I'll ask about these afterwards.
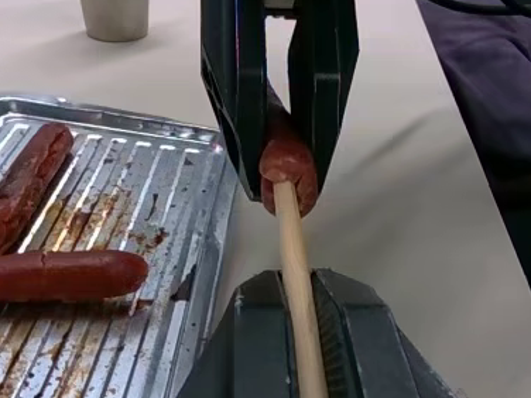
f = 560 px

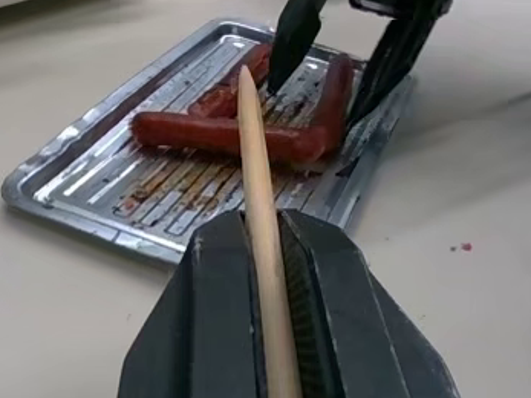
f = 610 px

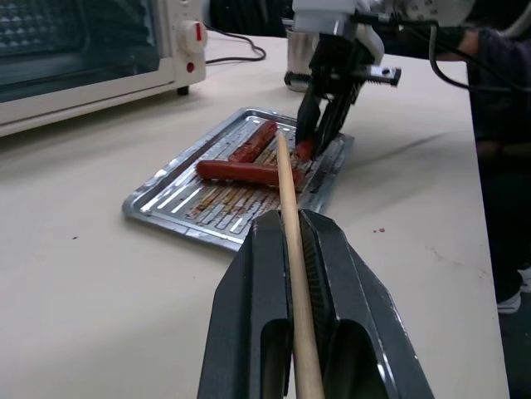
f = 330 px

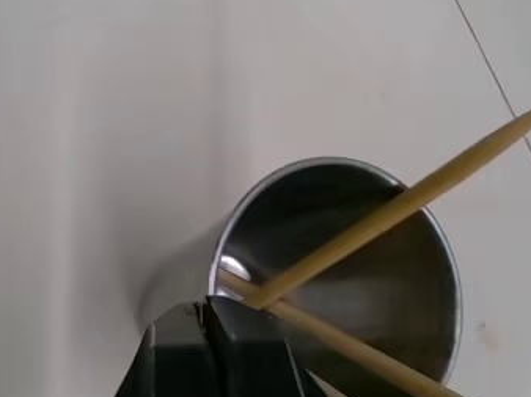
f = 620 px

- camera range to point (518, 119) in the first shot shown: 68.0 cm
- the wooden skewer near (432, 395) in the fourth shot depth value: 13.3 cm
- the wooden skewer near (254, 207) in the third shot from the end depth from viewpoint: 10.1 cm
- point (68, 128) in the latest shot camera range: 21.1 cm
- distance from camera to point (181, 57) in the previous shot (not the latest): 41.0 cm
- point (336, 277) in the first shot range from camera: 9.0 cm
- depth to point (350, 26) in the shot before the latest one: 26.6 cm
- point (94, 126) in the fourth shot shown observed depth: 21.5 cm
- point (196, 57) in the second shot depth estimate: 38.1 cm
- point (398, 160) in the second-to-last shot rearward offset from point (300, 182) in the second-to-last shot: 5.5 cm
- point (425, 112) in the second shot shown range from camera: 34.5 cm
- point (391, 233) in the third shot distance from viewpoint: 24.4 cm
